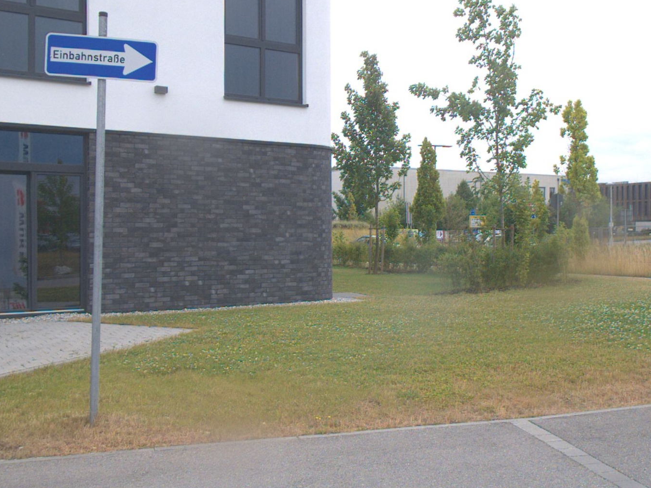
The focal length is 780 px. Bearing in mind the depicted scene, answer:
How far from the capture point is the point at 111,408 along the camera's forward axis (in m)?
6.22

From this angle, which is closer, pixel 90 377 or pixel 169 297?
pixel 90 377

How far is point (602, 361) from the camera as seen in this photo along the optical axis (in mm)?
7923

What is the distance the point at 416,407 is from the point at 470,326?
14.4 feet

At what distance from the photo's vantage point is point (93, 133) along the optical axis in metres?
12.8

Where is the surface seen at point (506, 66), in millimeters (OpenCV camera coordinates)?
(4215, -3938, 17955)

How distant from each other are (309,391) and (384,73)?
18989 mm

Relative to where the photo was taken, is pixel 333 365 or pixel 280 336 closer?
pixel 333 365

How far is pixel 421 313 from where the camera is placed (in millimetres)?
12488

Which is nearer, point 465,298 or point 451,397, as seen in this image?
point 451,397

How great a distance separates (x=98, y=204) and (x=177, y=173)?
1464 millimetres

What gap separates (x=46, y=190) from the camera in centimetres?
1291

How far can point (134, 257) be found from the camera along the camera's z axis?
43.3ft

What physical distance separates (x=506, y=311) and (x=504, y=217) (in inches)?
251

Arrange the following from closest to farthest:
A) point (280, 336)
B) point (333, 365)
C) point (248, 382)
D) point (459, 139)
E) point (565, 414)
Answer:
1. point (565, 414)
2. point (248, 382)
3. point (333, 365)
4. point (280, 336)
5. point (459, 139)

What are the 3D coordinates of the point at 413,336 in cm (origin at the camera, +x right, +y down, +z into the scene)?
(111, 112, 988)

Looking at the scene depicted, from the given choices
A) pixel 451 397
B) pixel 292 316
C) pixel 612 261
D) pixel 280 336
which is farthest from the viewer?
pixel 612 261

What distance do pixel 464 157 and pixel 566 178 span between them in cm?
1218

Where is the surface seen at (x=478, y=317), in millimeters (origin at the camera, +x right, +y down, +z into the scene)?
(2317, 1051, 11755)

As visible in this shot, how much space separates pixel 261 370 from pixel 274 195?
696cm

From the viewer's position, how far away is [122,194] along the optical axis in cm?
1309

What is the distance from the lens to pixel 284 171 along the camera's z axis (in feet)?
48.1

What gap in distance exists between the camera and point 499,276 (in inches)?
665
